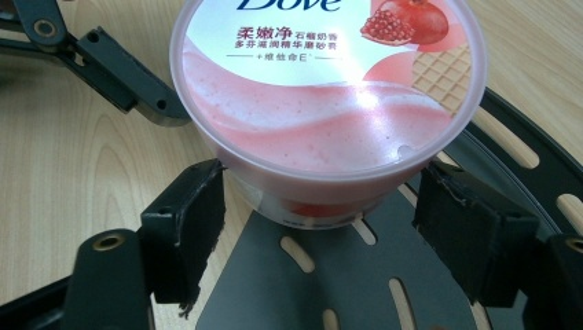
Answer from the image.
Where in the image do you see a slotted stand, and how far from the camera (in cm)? (344, 282), 16.3 cm
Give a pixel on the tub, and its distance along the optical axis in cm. (323, 117), 6.9 cm
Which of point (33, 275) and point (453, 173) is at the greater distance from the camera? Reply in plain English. Of point (33, 275) and point (453, 173), the one sitting further away is point (33, 275).
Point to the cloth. I don't see any cloth in this image.
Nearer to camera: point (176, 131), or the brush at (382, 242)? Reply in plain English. The camera can't see the brush from here.
